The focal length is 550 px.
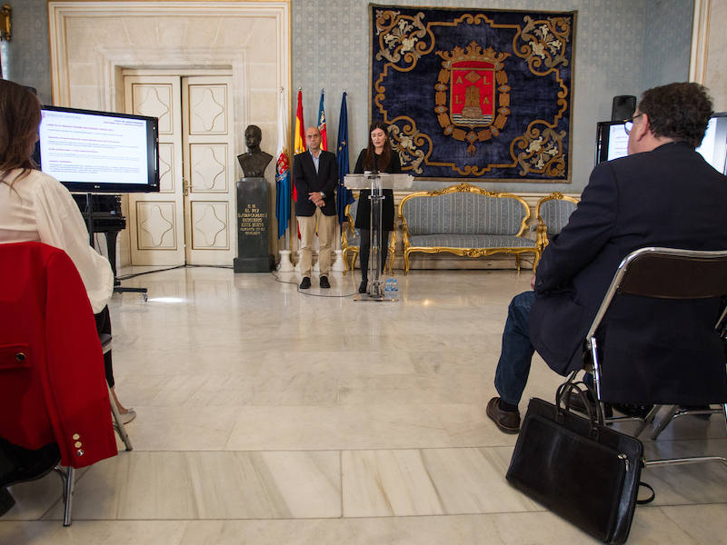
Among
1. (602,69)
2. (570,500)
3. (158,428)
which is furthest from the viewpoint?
(602,69)

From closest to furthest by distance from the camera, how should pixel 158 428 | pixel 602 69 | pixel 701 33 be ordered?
pixel 158 428 → pixel 701 33 → pixel 602 69

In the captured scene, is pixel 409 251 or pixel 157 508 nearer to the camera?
pixel 157 508

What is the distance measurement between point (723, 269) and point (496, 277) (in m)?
5.01

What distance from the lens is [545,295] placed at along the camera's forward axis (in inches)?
70.2

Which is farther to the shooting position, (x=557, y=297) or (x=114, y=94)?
(x=114, y=94)

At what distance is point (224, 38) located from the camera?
674cm

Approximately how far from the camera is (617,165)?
1519 millimetres

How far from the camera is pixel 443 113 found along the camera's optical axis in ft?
22.9

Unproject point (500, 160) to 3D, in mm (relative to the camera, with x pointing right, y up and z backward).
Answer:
(1782, 1461, -7099)

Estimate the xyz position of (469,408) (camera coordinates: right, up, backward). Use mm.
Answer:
(455, -584, -2341)

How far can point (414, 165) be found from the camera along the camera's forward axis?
704cm

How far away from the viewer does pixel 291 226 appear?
694cm

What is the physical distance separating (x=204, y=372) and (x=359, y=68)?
5.16m

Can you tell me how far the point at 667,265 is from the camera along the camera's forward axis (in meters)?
1.38

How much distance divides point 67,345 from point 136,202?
6.37 m

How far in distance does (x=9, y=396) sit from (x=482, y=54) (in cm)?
682

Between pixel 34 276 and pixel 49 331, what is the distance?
0.14 meters

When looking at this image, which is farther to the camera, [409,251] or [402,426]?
[409,251]

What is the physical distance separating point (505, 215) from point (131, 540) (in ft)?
20.3

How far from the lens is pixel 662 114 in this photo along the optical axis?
5.16ft

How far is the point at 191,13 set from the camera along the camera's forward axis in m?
6.69

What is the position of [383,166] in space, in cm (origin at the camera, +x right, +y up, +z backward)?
(18, 94, -483)
